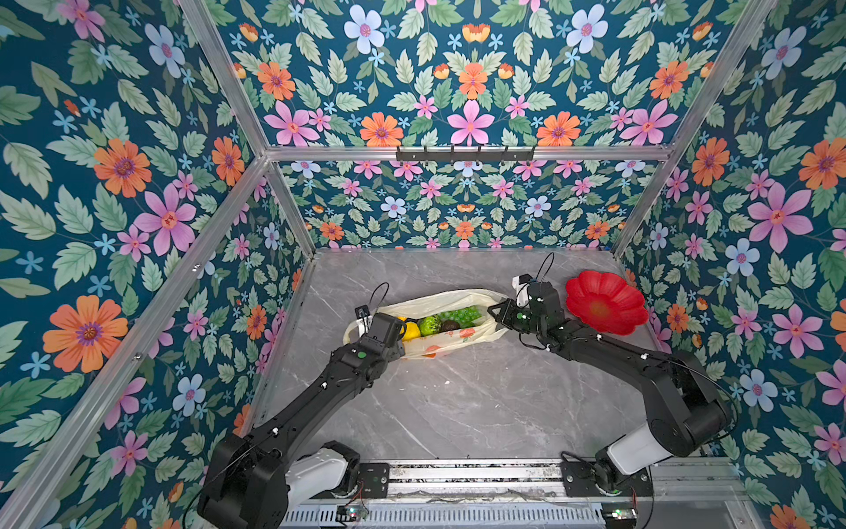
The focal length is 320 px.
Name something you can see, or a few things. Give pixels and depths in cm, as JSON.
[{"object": "aluminium base rail", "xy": [522, 495], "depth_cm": 73.7}, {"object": "black hook rack", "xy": [452, 155], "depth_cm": 93.5}]
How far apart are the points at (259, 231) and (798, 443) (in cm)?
138.0
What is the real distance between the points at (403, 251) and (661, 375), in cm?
94.6
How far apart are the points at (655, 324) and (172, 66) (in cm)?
143.7
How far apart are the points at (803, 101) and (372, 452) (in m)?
1.175
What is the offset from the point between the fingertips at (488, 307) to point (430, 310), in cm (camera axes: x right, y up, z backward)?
-16.3, -0.8, -0.3
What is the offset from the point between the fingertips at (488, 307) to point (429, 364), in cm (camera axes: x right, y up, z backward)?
-16.8, -17.0, -5.2
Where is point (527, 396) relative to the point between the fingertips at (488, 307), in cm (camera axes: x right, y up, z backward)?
10.4, -24.3, 1.1
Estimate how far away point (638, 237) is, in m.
1.155
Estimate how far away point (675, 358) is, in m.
0.487
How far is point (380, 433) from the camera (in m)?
0.828
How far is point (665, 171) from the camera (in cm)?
97.6
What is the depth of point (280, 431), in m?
0.444
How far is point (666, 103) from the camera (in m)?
0.859
